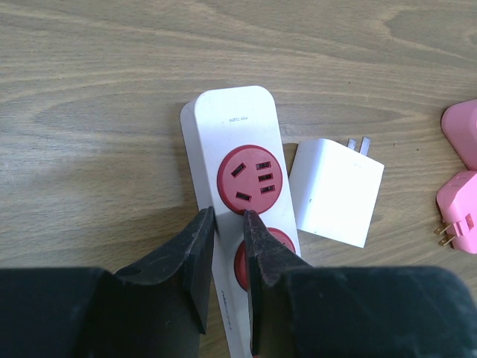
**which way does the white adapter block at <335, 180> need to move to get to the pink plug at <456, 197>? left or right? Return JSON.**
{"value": "right"}

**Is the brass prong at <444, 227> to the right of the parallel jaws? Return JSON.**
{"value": true}

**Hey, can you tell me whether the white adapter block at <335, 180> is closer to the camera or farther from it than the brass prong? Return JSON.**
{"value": "closer"}

